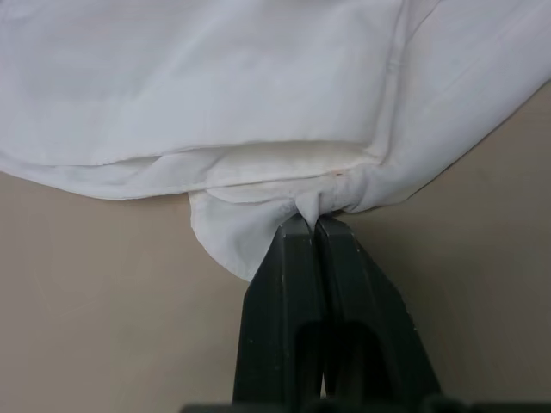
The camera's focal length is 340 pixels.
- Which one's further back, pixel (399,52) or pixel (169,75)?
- pixel (169,75)
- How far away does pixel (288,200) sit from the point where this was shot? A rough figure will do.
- 4 inches
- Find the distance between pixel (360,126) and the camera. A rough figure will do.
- 3 inches
